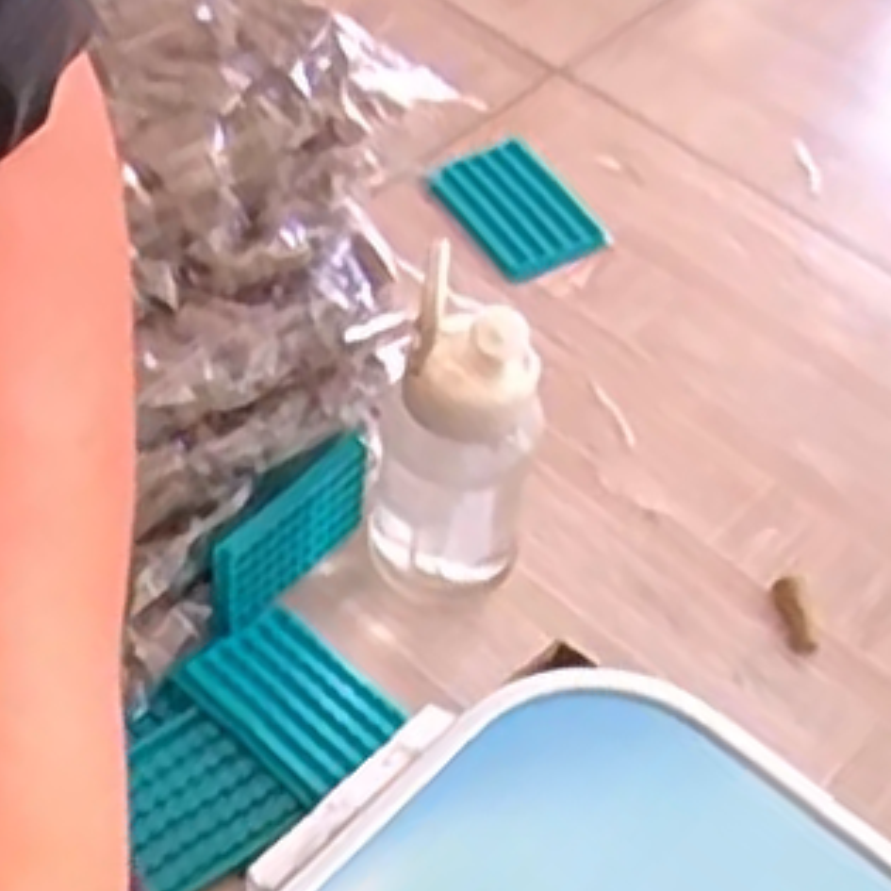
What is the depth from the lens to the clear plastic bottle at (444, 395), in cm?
92.4
